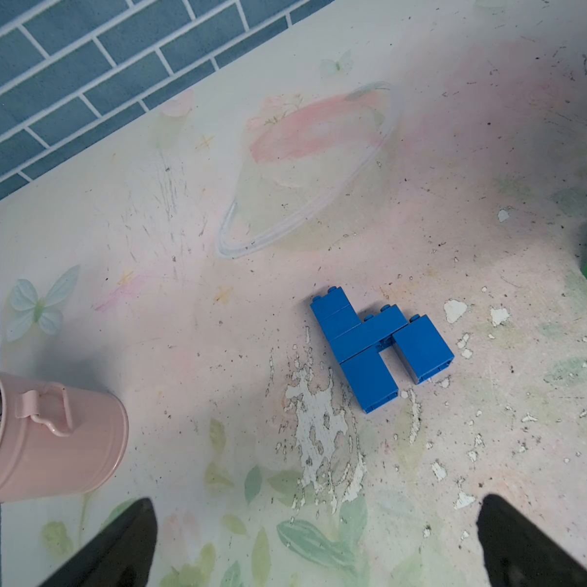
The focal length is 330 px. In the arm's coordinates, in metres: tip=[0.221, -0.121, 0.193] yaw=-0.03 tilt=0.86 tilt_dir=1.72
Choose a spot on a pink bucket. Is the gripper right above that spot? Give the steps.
Pink bucket: pixel (25, 442)
Spot straight below the gripper: (364, 469)
Offset right in the image ≈ -0.235 m
Offset up in the image ≈ 0.019 m
Image right, in the arm's axes = (cos(yaw), sin(yaw)) = (cos(-0.03), sin(-0.03)) = (1.000, -0.030)
Image up, in the arm's axes = (-sin(yaw), cos(yaw)) = (0.030, 1.000)
Move = offset right × image right + offset up × image up = -0.235 × (1.000, -0.030) + 0.019 × (0.030, 1.000) = (-0.234, 0.026) m
Goal = tip + move = (0.221, -0.121) + (-0.234, 0.026) = (-0.013, -0.095) m
Length of the move = √((-0.234)² + 0.026²) = 0.235 m
Lined up (within 0.02 m)? 0.235 ≥ 0.02, so no
